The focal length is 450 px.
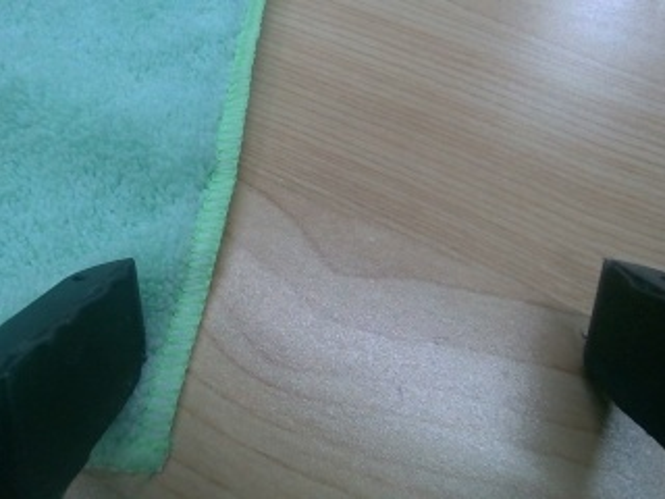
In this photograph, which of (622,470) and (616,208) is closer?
(622,470)

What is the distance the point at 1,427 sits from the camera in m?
0.052

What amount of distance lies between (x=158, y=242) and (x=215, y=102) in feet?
0.137

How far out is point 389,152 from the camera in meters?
0.121

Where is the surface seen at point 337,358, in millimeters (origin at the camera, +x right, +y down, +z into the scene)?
(1, 23, 97)

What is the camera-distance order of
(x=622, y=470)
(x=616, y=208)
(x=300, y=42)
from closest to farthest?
(x=622, y=470)
(x=616, y=208)
(x=300, y=42)

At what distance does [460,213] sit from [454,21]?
0.071 meters

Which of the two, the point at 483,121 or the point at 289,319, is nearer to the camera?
the point at 289,319

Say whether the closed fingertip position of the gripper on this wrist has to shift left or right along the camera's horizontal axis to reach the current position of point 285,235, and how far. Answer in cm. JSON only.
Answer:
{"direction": "left", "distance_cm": 1.8}

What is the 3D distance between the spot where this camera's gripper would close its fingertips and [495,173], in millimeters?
45

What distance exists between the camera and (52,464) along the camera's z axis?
6.0 centimetres

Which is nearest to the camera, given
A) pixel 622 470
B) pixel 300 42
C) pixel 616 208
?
pixel 622 470

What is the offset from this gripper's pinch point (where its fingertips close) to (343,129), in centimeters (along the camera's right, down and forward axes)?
(-0.3, -3.9, 1.2)

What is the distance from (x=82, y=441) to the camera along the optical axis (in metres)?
0.066

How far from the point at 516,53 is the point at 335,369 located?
0.110m

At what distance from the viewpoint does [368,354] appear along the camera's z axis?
0.097 meters

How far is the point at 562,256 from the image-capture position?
108 millimetres

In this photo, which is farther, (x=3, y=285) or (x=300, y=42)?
(x=300, y=42)

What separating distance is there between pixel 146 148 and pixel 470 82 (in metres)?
0.092

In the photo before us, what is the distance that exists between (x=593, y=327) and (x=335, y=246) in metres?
0.055

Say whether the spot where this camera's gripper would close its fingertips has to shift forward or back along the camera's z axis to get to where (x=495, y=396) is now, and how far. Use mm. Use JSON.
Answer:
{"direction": "back", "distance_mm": 19}

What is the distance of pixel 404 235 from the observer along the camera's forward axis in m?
0.110

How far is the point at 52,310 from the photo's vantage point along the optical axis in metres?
0.065

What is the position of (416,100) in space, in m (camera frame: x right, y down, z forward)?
(0.024, -0.042, 0.129)

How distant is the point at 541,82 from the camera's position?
0.133m

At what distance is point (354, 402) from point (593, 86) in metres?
0.113

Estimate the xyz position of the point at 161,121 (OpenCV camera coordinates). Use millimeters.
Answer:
(-40, -30, 105)
